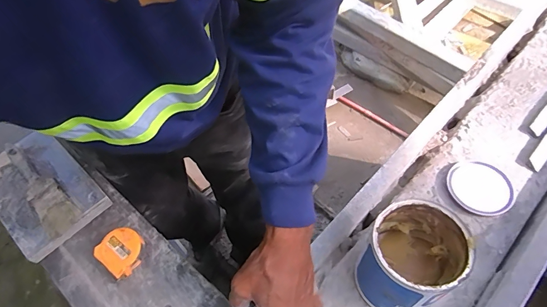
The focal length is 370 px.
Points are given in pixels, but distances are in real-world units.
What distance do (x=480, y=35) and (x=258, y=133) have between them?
8.324 feet

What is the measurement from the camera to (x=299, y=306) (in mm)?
383

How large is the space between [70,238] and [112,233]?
0.080 meters

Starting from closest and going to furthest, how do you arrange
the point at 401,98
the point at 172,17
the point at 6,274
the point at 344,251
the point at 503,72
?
the point at 172,17 → the point at 344,251 → the point at 503,72 → the point at 6,274 → the point at 401,98

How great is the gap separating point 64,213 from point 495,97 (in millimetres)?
719

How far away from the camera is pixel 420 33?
74.27 inches

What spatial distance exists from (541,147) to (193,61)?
561 millimetres

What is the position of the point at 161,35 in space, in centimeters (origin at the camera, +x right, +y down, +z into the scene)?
(-8.1, -8.4, 26.6)

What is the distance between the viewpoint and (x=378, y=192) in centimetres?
51.7

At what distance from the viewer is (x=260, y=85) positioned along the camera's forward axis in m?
0.366

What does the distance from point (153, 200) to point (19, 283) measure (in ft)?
4.637

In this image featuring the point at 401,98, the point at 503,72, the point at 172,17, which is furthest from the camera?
the point at 401,98

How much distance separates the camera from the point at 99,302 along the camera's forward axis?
465 millimetres

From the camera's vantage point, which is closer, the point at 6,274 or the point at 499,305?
the point at 499,305

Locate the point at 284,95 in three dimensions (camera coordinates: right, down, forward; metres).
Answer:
(0.010, -0.055, 0.358)

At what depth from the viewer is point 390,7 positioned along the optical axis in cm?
265.7

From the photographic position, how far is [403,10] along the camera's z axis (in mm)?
2146

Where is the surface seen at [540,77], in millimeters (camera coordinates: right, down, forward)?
(470, -133, 669)

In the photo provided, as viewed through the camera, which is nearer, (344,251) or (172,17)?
(172,17)

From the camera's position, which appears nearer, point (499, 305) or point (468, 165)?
point (499, 305)

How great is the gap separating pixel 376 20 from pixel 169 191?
1.623 metres

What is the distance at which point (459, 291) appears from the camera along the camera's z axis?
0.463m

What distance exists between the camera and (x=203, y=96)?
371 mm
